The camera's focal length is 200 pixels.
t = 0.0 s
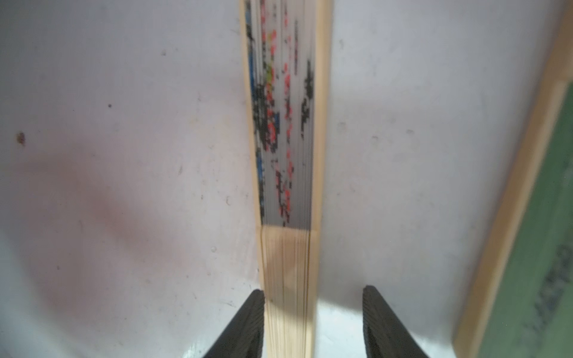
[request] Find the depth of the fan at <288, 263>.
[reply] The camera is 0.100 m from the fan at <288, 263>.
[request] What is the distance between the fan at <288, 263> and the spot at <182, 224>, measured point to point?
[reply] Roughly 0.063 m.
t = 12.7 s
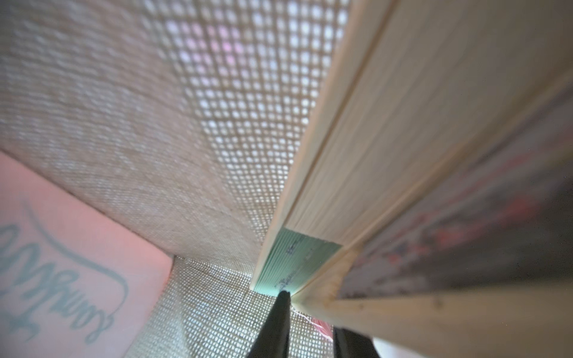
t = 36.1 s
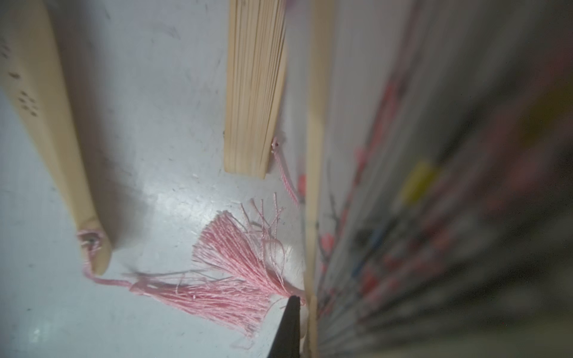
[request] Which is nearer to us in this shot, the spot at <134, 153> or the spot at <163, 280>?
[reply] It looks like the spot at <134, 153> is nearer.
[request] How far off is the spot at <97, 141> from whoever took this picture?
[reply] It's about 0.094 m away.
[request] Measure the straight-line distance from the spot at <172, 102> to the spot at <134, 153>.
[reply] About 0.030 m apart.
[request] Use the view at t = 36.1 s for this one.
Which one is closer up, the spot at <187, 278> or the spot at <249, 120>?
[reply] Looks like the spot at <249, 120>.
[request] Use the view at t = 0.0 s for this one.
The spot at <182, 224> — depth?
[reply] 0.112 m or so.
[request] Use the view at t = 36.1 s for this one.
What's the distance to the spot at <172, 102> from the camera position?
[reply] Approximately 0.095 m.
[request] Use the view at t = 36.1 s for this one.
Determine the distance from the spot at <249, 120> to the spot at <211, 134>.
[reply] approx 0.021 m
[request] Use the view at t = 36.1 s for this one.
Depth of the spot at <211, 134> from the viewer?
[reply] I'd say 0.100 m.
